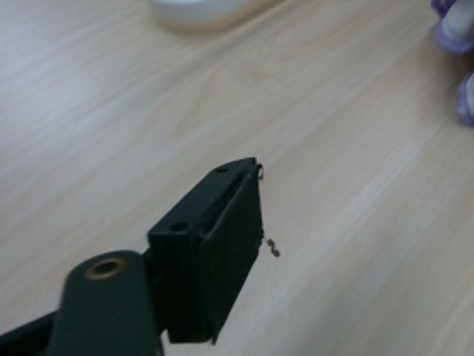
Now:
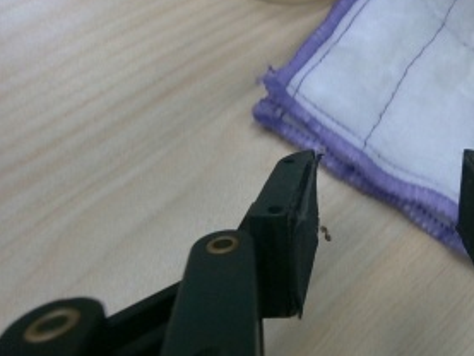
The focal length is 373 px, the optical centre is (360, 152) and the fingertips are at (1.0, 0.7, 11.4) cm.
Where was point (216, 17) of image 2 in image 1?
[149, 48]
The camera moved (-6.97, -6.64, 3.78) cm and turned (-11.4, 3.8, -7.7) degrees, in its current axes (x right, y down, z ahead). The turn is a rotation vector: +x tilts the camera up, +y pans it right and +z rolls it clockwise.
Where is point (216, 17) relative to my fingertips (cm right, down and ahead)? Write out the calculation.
In image 1: (149, 48)
Lens distortion: small
Corrected for the turn = (149, 48) rotated by (11.4, -3.8, 7.7) degrees = (117, -79)
Disparity in x = 117 − 216 = -99 px
Pixels from centre = 117 − 360 = -243 px
Depth = (focal length × move right − pixels from centre × move ahead) ÷ disparity = (373 × (-6.97) − (-243) × 3.78) ÷ (-99) = (-2599.81 − (-918.54)) ÷ (-99) = -1681.27 ÷ (-99) = 17.0 cm
Right of the camera = (x − centre x) × depth ÷ focal length = (216 − 360) × 17.0 ÷ 373 = -6.6 cm
Down from the camera = (y − centre y) × depth ÷ focal length = (17 − 152) × 17.0 ÷ 373 = -6.2 cm
Offset = (right, down, depth) − fingertips = (-6.6, -6.2, 17.0) − (1.0, 0.7, 11.4) = (-7.6, -6.9, 5.6) cm
If I closed now, would that point be between the fingertips? no
